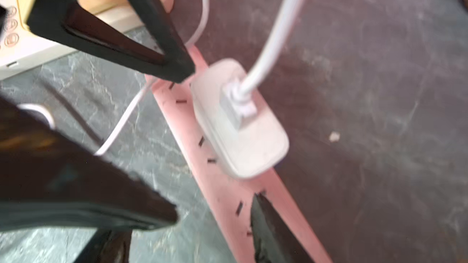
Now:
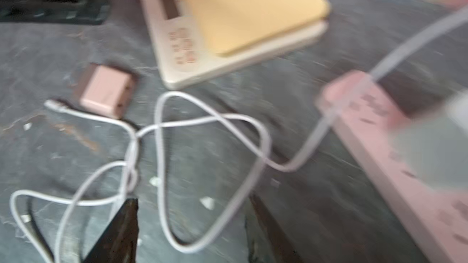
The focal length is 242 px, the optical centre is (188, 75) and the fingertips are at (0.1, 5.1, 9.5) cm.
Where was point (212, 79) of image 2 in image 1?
[45, 64]
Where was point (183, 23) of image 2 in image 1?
[11, 1]
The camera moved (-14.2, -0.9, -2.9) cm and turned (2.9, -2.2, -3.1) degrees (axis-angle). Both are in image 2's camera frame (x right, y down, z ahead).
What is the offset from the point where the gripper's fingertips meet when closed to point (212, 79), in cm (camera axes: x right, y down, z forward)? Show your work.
Same point in image 1: (45, 64)
Lens distortion: small
Corrected for the turn = (45, 64) rotated by (-2.9, 2.2, 3.1) degrees = (58, 69)
Shift in x = 58 − 212 = -154 px
Pixels from centre = 58 − 188 = -130 px
Depth = (focal length × move right − pixels from centre × move ahead) ÷ shift = (242 × (-14.2) − (-130) × (-2.9)) ÷ (-154) = (-3436.4 − 377) ÷ (-154) = -3813.4 ÷ (-154) = 24.8 cm
Right of the camera = (x − centre x) × depth ÷ focal length = (212 − 188) × 24.8 ÷ 242 = 2.5 cm
Down from the camera = (y − centre y) × depth ÷ focal length = (79 − 75) × 24.8 ÷ 242 = 0.4 cm
Offset = (right, down, depth) − fingertips = (2.5, 0.4, 24.8) − (0.1, 5.1, 9.5) = (2.4, -4.7, 15.3) cm
Is that point where the fingertips would close? no
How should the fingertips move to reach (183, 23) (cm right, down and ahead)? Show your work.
Same point in image 1: (11, 1)
Lens distortion: small
Corrected for the turn = (11, 1) rotated by (-2.9, 2.2, 3.1) degrees = (31, 7)
Shift in x = 31 − 183 = -152 px
Pixels from centre = 31 − 188 = -157 px
Depth = (focal length × move right − pixels from centre × move ahead) ÷ shift = (242 × (-14.2) − (-157) × (-2.9)) ÷ (-152) = (-3436.4 − 455.3) ÷ (-152) = -3891.7 ÷ (-152) = 25.6 cm
Right of the camera ≈ -0.6 cm
Down from the camera ≈ -5.1 cm
Offset = (right, down, depth) − fingertips = (-0.6, -5.1, 25.6) − (0.1, 5.1, 9.5) = (-0.7, -10.2, 16.1) cm
Is that point where the fingertips would close? no
